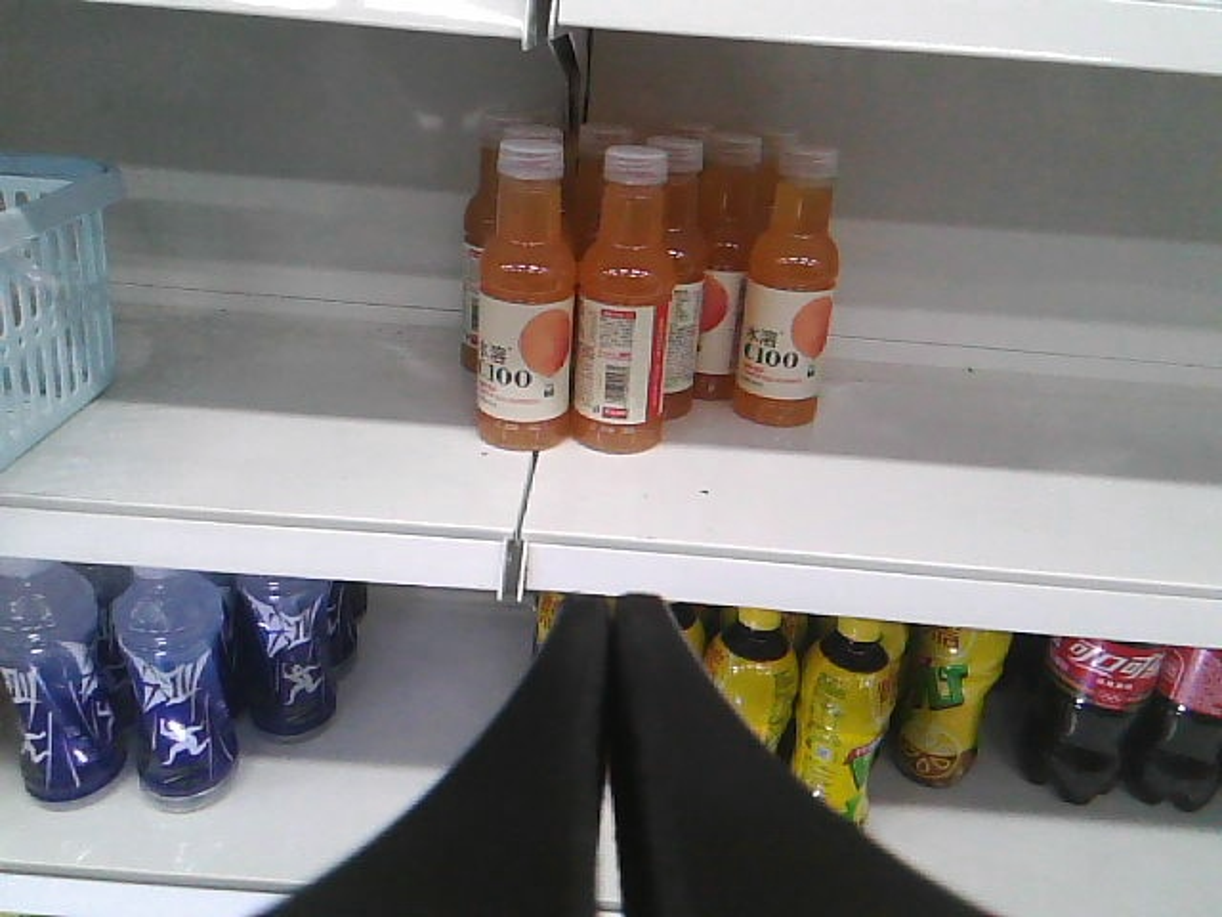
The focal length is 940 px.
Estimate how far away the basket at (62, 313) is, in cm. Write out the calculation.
Actual size ≈ 17.9 cm
Edges: (62, 157), (62, 423)
Apparent size = 423 - 157 = 266 px
Distance = focal length · actual size / apparent size = 940 · 17.9 / 266 = 63.3 cm
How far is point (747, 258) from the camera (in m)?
0.688
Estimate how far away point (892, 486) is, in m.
0.626
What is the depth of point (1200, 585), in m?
0.541
